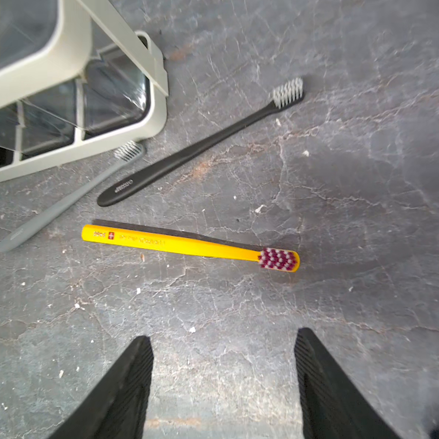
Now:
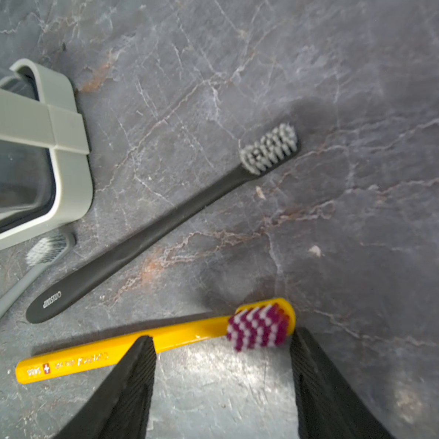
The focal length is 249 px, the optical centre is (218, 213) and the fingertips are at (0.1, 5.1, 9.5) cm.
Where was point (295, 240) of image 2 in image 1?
[295, 148]
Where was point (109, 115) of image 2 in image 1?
[186, 74]
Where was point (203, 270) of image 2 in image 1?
[237, 166]
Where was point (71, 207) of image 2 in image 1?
[153, 125]
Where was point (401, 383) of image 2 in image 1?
[345, 221]
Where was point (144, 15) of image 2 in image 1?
[220, 21]
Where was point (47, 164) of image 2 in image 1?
[146, 90]
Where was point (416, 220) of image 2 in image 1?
[359, 136]
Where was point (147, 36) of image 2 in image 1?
[220, 33]
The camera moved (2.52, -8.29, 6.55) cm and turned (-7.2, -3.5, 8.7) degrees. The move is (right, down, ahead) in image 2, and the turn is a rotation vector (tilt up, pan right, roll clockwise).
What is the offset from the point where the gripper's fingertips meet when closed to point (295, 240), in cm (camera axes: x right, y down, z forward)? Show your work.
Same point in image 1: (295, 148)
Lens distortion: small
Corrected for the turn = (295, 148) rotated by (7.2, 3.5, -8.7) degrees = (302, 99)
Shift in y = 99 - 240 = -141 px
Pixels from centre = 99 - 213 = -114 px
Depth = (focal length * move down - pixels from centre * move ahead) / shift = (249 * (-8.29) - (-114) * 6.55) / (-141) = (-2064.21 - (-746.7)) / (-141) = -1317.51 / (-141) = 9.3 cm
Right of the camera = (x - centre x) * depth / focal length = (295 - 218) * 9.3 / 249 = 2.9 cm
Down from the camera = (y - centre y) * depth / focal length = (240 - 213) * 9.3 / 249 = 1.0 cm
Offset = (right, down, depth) - fingertips = (2.9, 1.0, 9.3) - (0.1, 5.1, 9.5) = (2.8, -4.1, -0.2) cm
Would closing now pinch that exact spot? no
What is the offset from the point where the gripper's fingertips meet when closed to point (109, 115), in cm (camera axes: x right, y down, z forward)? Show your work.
Same point in image 1: (186, 74)
Lens distortion: small, but non-square pixels can throw off triangulation
Depth: about 13.4 cm
Right of the camera: about -5.9 cm
Down from the camera: about -4.9 cm
Offset = (right, down, depth) - fingertips = (-5.9, -4.9, 13.4) - (0.1, 5.1, 9.5) = (-6.0, -10.0, 3.9) cm
Would closing now pinch that exact spot? no
